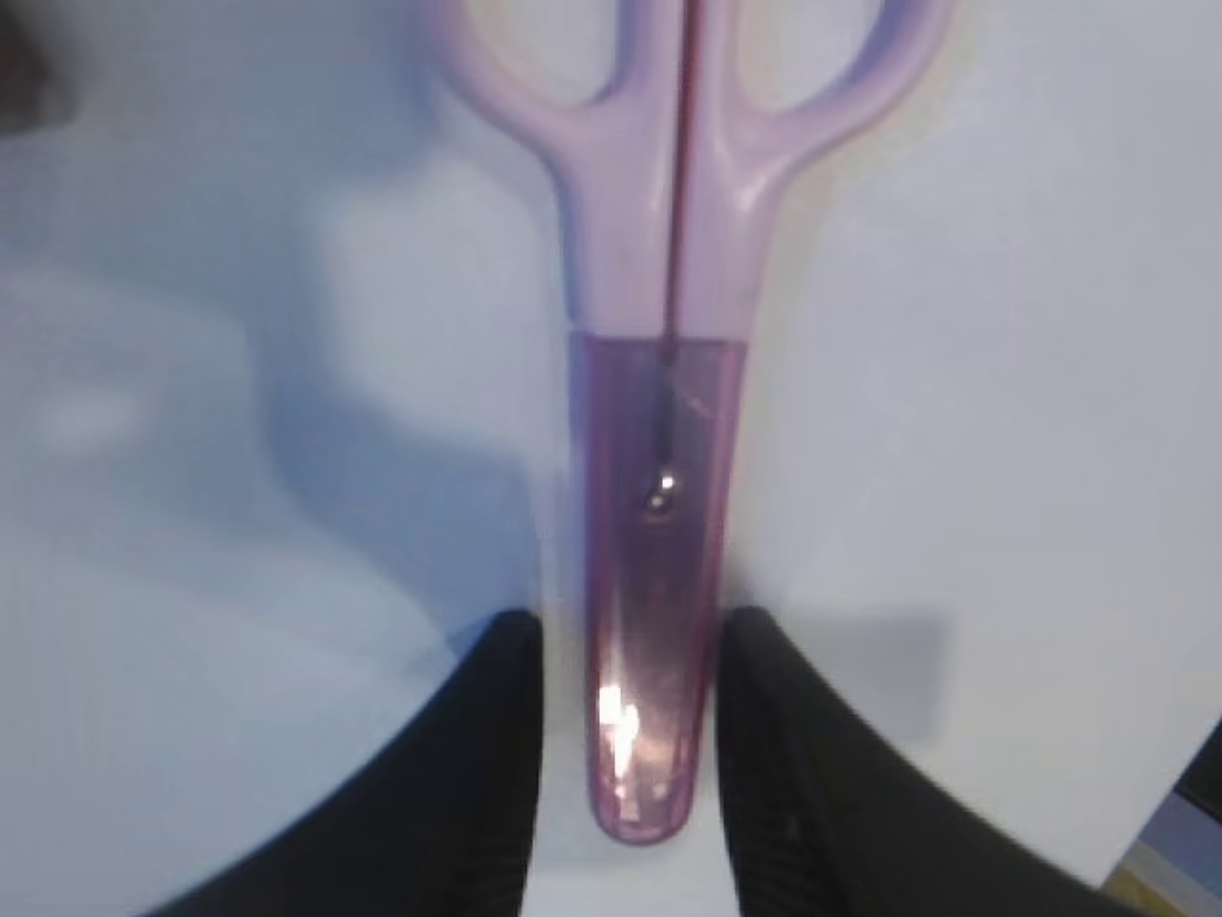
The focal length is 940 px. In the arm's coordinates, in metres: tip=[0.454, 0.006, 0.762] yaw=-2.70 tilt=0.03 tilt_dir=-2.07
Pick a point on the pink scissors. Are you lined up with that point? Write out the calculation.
Pink scissors: pixel (673, 170)
Going straight down, the gripper lands at: (630, 675)
Offset right in the image ≈ 0.003 m
Offset up in the image ≈ 0.063 m
Image right, in the arm's axes = (cos(yaw), sin(yaw)) = (cos(-2.70), sin(-2.70)) = (-0.904, -0.427)
Image up, in the arm's axes = (-sin(yaw), cos(yaw)) = (0.427, -0.904)
Move = offset right × image right + offset up × image up = 0.003 × (-0.904, -0.427) + 0.063 × (0.427, -0.904) = (0.024, -0.058) m
New position = tip + move = (0.454, 0.006) + (0.024, -0.058) = (0.478, -0.052) m
Distance to move = √(0.024² + (-0.058)²) = 0.063 m
Lined up (within 0.02 m)? 0.063 ≥ 0.02, so no
